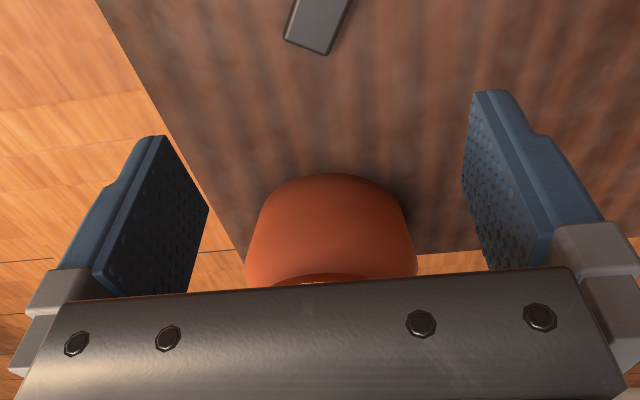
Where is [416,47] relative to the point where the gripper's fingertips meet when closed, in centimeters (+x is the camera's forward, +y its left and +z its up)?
(25.5, -9.7, 14.0)

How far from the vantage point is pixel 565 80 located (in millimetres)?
410

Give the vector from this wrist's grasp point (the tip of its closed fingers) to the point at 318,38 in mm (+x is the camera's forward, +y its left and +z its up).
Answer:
(235, 2, 140)

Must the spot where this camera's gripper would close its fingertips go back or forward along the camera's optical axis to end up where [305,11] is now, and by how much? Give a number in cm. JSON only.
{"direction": "forward", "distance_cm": 21.7}

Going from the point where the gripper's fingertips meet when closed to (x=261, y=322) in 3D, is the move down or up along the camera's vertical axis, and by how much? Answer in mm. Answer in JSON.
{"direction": "down", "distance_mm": 35}

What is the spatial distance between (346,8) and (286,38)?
2.47 inches

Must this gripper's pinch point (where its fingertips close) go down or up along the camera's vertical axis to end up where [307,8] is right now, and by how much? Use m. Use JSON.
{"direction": "up", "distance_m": 0.159}

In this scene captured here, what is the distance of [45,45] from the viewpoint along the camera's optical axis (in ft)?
2.712

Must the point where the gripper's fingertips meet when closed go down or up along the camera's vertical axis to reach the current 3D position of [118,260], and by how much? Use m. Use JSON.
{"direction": "down", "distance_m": 0.029}

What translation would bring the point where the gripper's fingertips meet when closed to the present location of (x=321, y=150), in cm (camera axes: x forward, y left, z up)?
(35.6, -0.2, 4.9)

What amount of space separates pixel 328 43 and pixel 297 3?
0.046m

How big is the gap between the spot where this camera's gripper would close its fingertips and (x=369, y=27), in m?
0.290

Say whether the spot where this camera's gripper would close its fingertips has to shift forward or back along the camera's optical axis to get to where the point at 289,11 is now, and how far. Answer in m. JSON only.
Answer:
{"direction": "forward", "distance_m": 0.232}

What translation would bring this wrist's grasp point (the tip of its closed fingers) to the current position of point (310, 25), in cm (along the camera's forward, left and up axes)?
(22.6, 0.9, 14.9)

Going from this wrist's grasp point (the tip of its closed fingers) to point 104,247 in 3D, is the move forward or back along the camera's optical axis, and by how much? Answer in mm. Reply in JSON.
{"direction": "back", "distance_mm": 37}

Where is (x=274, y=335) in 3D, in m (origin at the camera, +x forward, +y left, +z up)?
(0.064, 0.008, -0.023)

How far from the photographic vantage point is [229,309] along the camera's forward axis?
0.068m

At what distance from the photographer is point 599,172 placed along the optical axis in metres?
0.506

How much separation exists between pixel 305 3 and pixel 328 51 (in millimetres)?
50

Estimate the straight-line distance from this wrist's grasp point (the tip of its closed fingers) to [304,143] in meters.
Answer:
0.353
